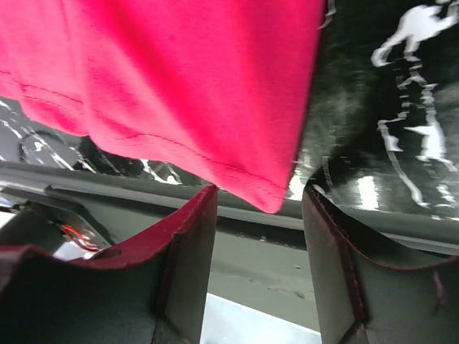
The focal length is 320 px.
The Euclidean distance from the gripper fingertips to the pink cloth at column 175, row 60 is 70 mm.
